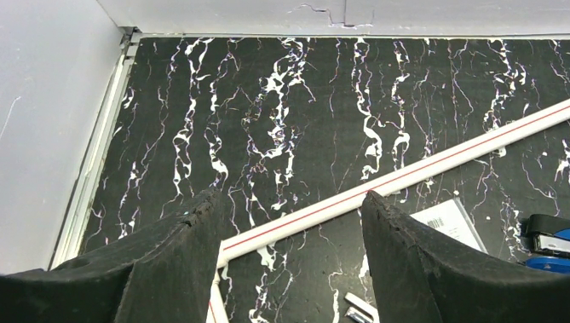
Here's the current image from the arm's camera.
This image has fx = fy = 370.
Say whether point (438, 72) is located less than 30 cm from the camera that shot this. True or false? false
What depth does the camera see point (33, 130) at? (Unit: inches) 19.7 in
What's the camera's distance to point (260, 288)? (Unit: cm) 46.0 cm
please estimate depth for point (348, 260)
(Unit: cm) 46.0 cm
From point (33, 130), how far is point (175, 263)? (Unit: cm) 51.8 cm
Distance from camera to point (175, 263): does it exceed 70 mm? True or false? true
